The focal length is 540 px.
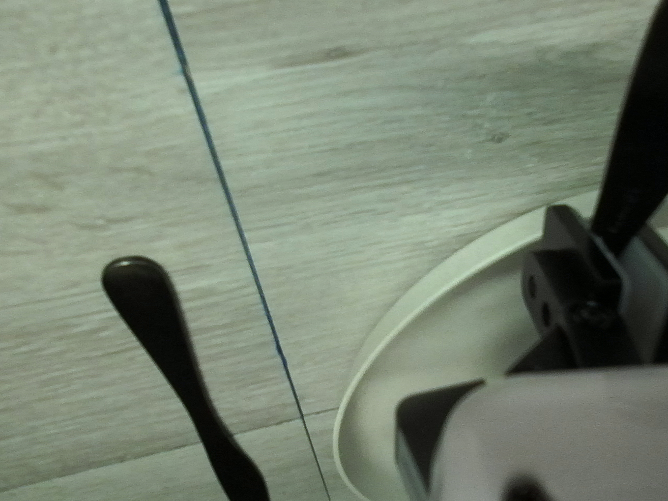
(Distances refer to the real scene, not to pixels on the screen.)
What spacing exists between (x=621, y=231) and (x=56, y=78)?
0.151 metres

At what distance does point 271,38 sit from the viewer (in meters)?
0.152

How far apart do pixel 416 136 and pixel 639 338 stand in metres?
0.092

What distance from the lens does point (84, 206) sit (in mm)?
178

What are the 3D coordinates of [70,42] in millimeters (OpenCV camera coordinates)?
(-67, -54, 145)

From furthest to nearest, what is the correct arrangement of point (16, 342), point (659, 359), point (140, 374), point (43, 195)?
point (140, 374) → point (16, 342) → point (43, 195) → point (659, 359)

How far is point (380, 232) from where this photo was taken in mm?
205

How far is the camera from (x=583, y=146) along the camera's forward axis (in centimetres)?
19.4

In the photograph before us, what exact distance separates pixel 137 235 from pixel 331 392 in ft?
0.415

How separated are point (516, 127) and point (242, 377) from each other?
0.156 metres

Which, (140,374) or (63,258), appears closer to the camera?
(63,258)

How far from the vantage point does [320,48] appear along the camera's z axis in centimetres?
15.6

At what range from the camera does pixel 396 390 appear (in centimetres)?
27.1

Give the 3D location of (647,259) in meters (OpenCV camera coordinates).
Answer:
(0.075, 0.002, 0.126)

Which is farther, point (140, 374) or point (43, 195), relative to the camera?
point (140, 374)

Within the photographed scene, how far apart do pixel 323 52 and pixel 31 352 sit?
158 mm

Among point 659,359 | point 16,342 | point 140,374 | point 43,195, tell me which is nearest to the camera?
point 659,359

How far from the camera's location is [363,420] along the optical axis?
0.278 m

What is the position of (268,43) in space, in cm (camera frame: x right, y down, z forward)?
(-1.8, -5.7, 15.3)

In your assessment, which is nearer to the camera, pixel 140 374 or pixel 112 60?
pixel 112 60

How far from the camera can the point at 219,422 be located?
0.266 metres

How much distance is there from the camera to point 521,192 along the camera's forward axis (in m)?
0.204

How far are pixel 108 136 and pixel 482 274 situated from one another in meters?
0.147
